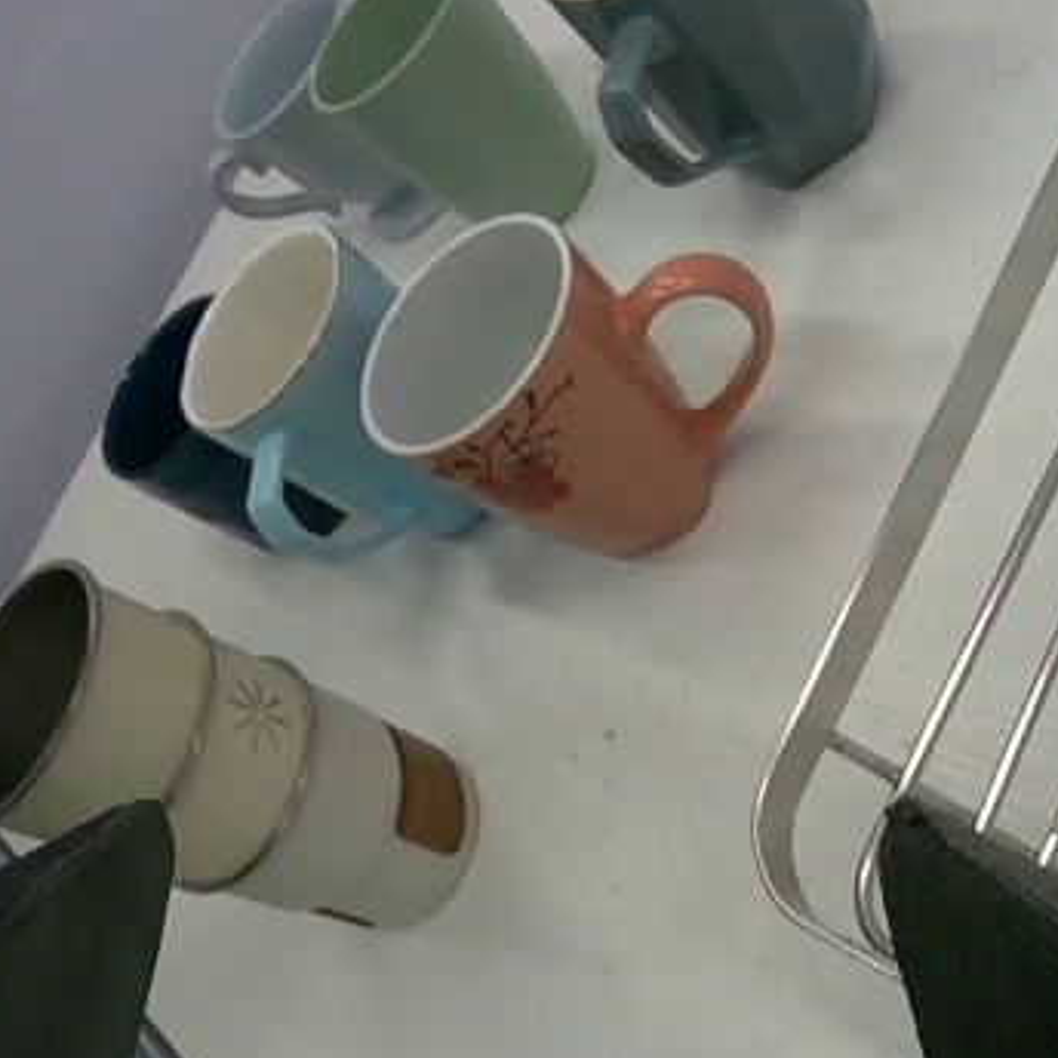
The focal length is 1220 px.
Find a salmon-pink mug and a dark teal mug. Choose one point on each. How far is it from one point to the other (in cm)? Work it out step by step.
Salmon-pink mug: at (552, 389), depth ≈ 33.2 cm
Dark teal mug: at (733, 16), depth ≈ 36.4 cm
Difference across the image ≈ 13.3 cm
Depth difference = 36.4 − 33.2 = 3.2 cm
Total distance = √(difference across the image² + depth difference²) = √(13.3² + 3.2²) = 13.7 cm
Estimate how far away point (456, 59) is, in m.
0.446
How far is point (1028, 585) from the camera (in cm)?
32.3
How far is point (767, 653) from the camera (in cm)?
36.8
